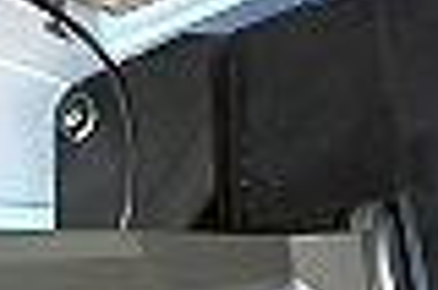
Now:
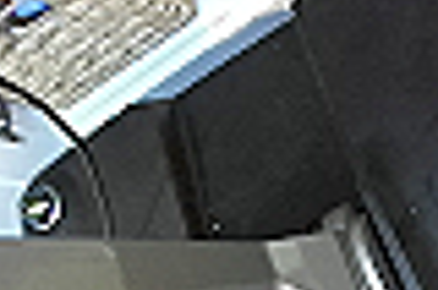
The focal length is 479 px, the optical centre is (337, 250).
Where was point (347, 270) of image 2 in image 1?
[364, 273]
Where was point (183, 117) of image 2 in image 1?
[236, 59]
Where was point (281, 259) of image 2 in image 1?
[302, 256]
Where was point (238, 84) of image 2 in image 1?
[299, 39]
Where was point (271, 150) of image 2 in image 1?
[317, 117]
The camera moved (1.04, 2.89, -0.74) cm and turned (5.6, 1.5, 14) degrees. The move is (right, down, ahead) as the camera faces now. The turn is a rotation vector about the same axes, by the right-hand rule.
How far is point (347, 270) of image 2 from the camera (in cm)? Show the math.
Match in image 1: (364, 273)
Lens distortion: small
Without the rotation = (364, 273) rotated by (-5.6, -1.5, -14) degrees = (362, 314)
Shift in y = 314 - 270 = 44 px
Pixels from centre = 314 - 250 = 64 px
Depth = (focal length × move down - pixels from centre × move ahead) / shift = (479 × 2.89 - 64 × (-0.74)) / 44 = (1384.31 - (-47.36)) / 44 = 1431.67 / 44 = 32.5 cm
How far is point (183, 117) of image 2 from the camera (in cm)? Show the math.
Match in image 1: (236, 59)
Lens distortion: small
Without the rotation = (236, 59) rotated by (-5.6, -1.5, -14) degrees = (190, 140)
Shift in y = 140 - 117 = 23 px
Pixels from centre = 140 - 250 = -110 px
Depth = (focal length × move down - pixels from centre × move ahead) / shift = (479 × 2.89 - (-110) × (-0.74)) / 23 = (1384.31 - 81.4) / 23 = 1302.91 / 23 = 56.6 cm
